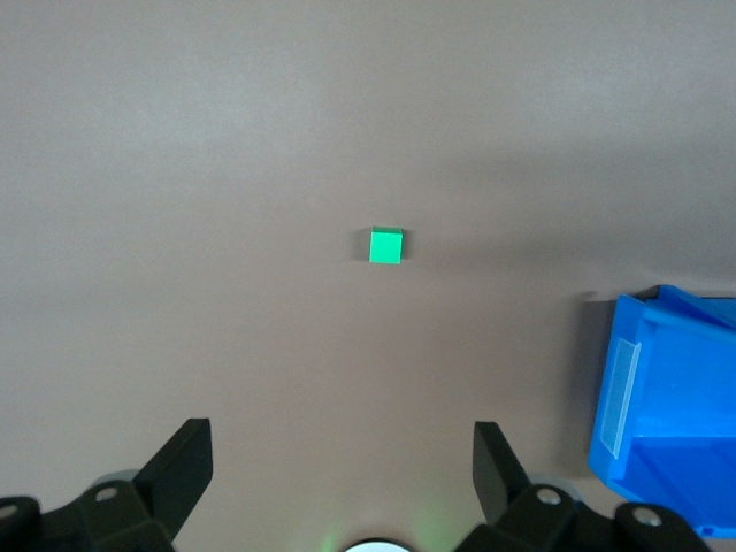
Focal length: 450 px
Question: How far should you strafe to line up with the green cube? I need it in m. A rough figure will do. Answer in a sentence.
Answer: The lateral offset of the green cube from the gripper fingertips is 0.03 m to the right.

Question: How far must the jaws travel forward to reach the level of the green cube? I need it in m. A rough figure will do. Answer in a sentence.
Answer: Measured along the approach axis, the fingertips are short of the green cube by 0.35 m.

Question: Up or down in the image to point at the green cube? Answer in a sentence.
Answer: Judging by the wrist camera, the tool tip reaches alignment with the green cube by moving up.

